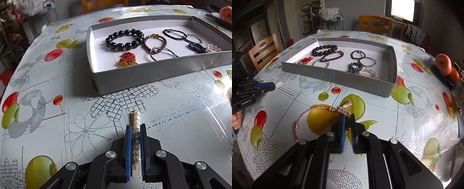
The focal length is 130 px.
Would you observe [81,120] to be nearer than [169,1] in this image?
Yes

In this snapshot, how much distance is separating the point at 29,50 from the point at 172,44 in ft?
1.415

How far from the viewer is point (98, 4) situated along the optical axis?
0.946 metres

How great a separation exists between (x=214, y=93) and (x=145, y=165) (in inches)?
5.94

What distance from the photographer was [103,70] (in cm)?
20.3

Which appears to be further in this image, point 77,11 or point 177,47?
point 77,11

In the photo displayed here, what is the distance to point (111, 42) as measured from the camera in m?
0.243

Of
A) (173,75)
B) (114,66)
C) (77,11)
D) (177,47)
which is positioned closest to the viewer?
(173,75)

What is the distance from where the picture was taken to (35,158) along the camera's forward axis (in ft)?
0.405

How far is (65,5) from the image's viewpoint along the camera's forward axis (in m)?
0.995

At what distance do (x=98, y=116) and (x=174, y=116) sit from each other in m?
0.087

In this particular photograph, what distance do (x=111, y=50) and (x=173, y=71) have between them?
0.129 meters

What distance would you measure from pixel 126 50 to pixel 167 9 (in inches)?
17.22

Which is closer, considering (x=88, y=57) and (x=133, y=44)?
(x=88, y=57)

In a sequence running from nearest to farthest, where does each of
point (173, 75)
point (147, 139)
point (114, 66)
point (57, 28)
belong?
point (147, 139) < point (173, 75) < point (114, 66) < point (57, 28)

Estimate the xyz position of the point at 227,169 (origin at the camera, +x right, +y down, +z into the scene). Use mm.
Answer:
(111, 79, 78)

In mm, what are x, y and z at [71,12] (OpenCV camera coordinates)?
(-480, -812, 1066)

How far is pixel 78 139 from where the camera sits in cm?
13.4

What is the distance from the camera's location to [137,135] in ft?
0.411

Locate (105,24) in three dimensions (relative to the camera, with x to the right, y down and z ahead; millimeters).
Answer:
(-30, -163, 275)

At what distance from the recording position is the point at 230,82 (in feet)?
0.499

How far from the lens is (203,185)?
0.134ft

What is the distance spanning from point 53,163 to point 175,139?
0.445 ft
